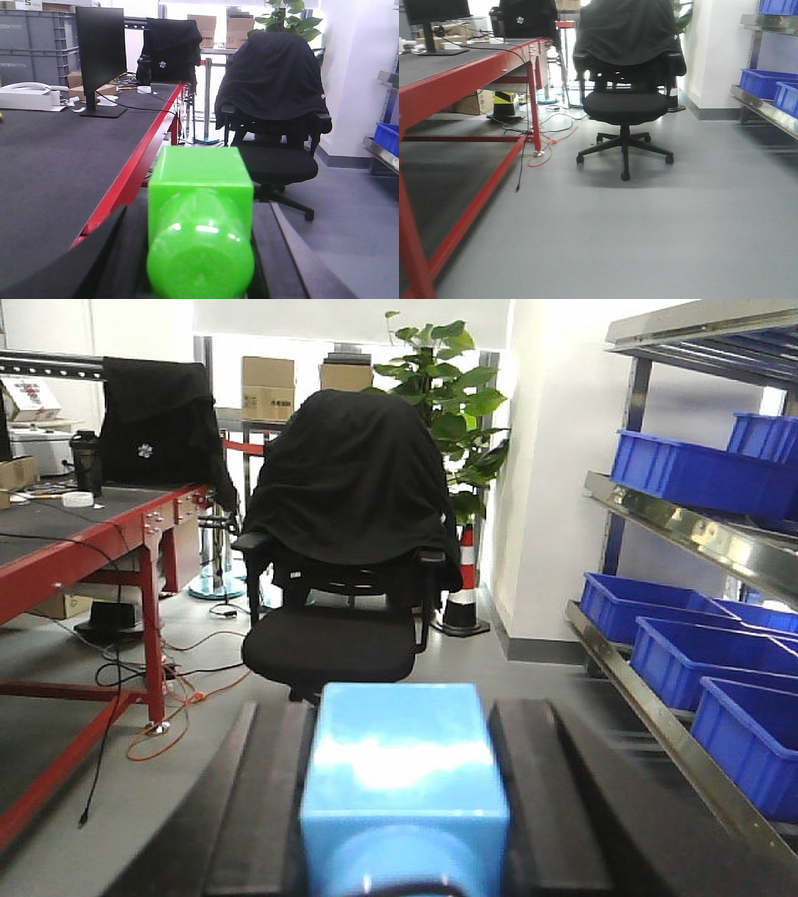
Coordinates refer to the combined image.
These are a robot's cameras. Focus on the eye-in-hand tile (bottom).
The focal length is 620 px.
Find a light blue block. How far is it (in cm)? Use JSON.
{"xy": [405, 766], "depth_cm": 8.7}
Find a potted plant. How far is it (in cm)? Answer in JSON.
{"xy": [436, 387], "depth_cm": 288.0}
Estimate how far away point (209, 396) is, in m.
2.122
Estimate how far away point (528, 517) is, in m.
2.514
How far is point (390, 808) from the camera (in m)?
0.080
